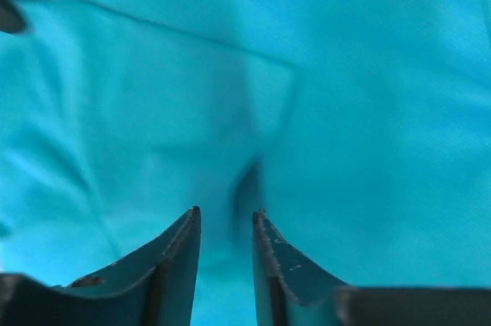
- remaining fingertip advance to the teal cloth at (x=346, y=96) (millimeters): 70
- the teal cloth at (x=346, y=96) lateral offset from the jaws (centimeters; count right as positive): +6.1
